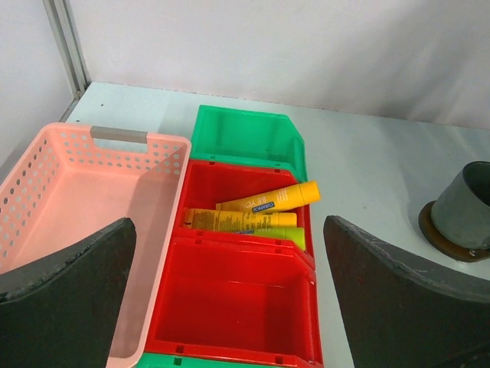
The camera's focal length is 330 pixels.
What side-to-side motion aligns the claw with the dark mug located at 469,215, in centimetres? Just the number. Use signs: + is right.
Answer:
29.9
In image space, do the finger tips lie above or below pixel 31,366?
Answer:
above
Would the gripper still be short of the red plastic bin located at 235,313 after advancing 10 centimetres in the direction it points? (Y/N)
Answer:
N
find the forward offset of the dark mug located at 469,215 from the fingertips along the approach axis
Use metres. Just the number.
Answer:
0.151
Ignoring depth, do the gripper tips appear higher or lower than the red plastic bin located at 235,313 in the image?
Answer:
higher
